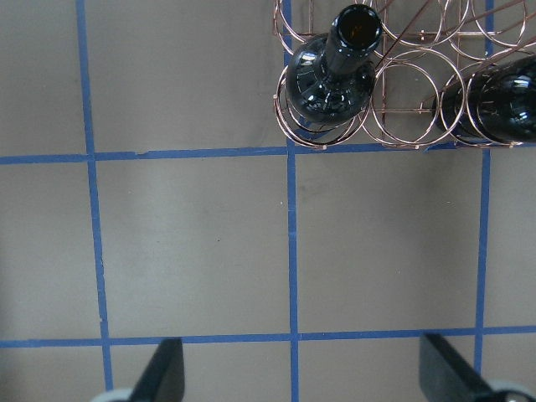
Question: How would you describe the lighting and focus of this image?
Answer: The scene is evenly lit and mostly in focus, with soft reflections on the shiny surfaces.

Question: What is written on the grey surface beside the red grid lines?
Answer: The grid lines are blue, not red, and no writing is visible beside them.

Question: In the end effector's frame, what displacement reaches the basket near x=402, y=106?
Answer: right: 14.5 cm, up: 14.2 cm and forward: 31.6 cm

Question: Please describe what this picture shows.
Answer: The picture shows a copper-coloured wire rack holding dark glass bottles on a grey surface marked with a grid of blue lines, with dark gripper fingers visible at the bottom edge.

